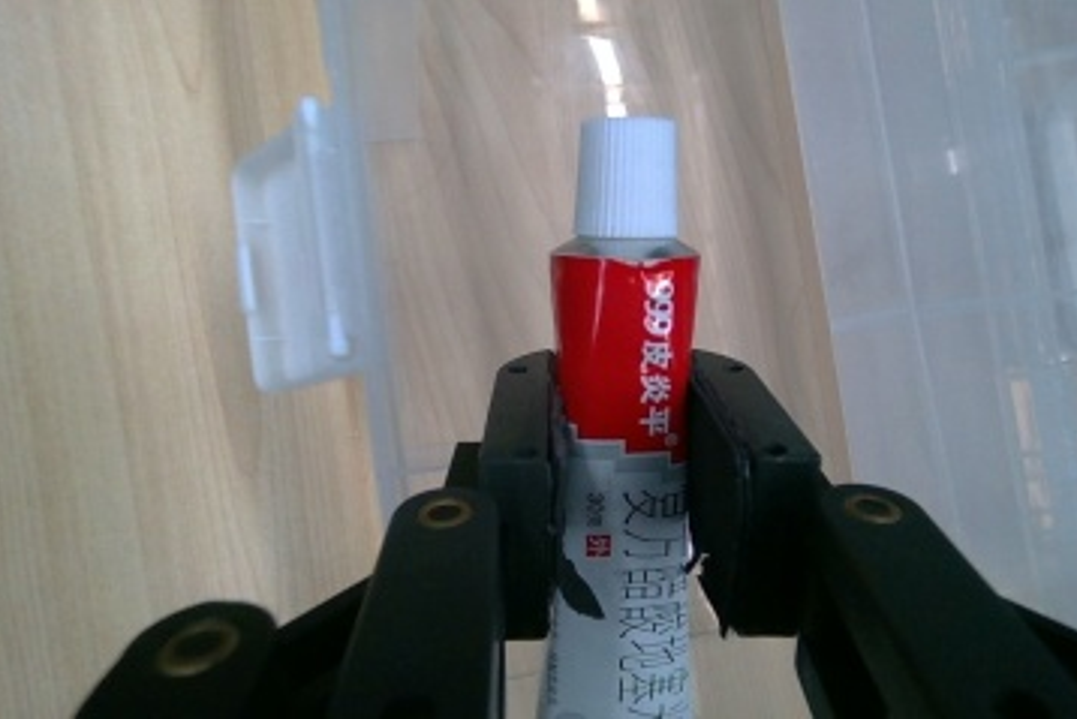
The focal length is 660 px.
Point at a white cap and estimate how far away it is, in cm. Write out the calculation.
Pixel: (627, 175)
Opposite edges: (625, 118), (625, 236)
Apparent size = 236 - 118 = 118 px
Real size ≈ 1.6 cm
Distance = focal length · real size / apparent size = 660 · 1.6 / 118 = 8.9 cm
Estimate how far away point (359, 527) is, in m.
0.241
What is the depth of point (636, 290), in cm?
8.6
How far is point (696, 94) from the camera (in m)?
0.283
